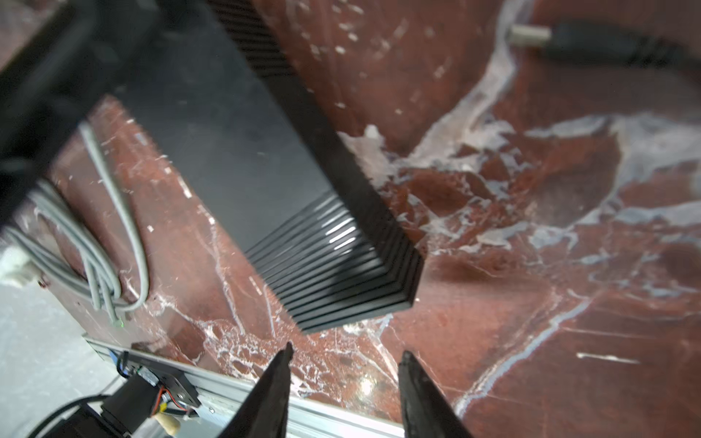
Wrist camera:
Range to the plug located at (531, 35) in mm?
about 67 millimeters
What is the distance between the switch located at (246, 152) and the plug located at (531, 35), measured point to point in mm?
about 93 millimeters
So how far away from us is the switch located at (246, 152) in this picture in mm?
about 91 millimeters
